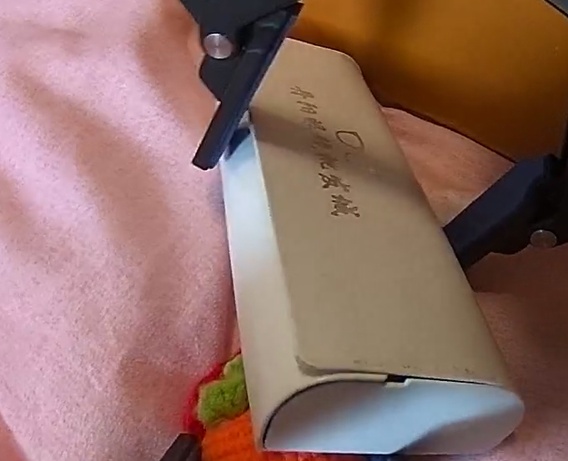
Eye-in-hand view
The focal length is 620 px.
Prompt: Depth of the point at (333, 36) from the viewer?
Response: ~226 millimeters

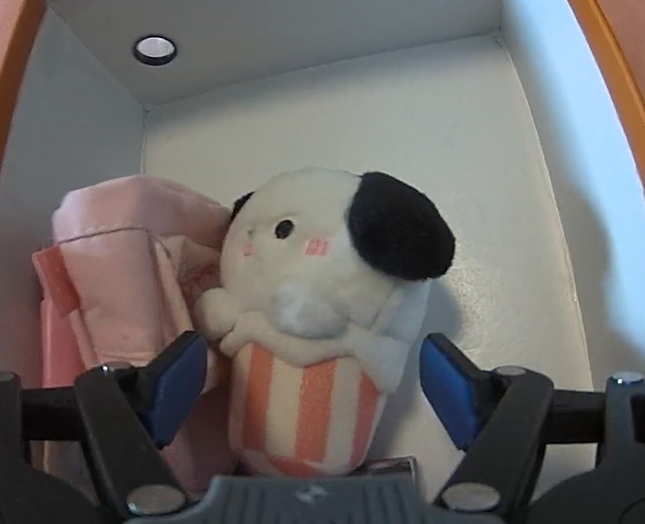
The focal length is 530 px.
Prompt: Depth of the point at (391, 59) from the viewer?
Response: ~241 millimeters

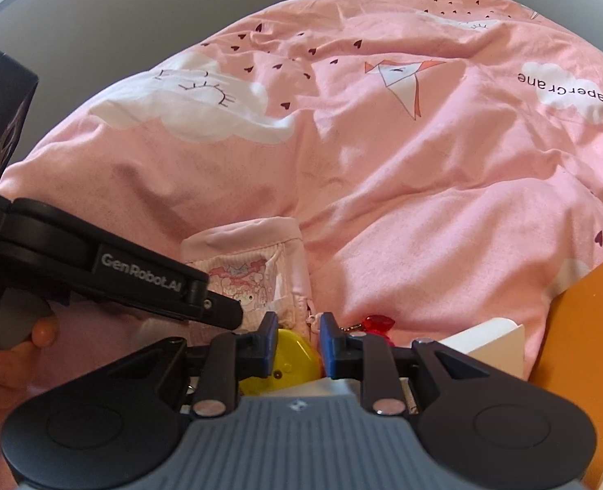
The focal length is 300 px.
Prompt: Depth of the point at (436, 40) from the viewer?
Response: ~288 millimeters

